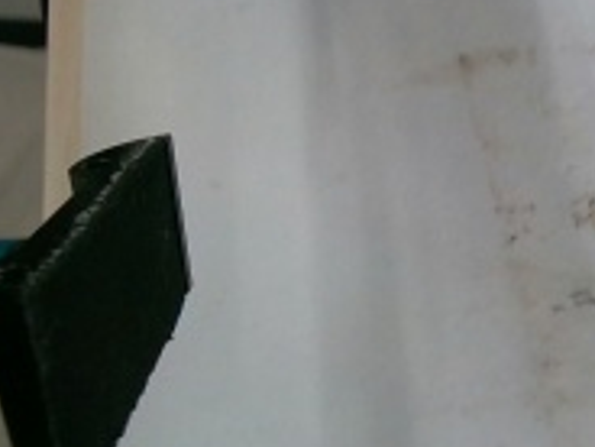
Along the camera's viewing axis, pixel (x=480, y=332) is 22.3 cm out.
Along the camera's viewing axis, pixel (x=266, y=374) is 22.3 cm out.
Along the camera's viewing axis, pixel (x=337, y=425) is 21.6 cm out.
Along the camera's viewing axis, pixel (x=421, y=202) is 24.1 cm out.
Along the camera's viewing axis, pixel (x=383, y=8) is 27.2 cm out.
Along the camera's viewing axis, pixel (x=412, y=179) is 24.4 cm out.
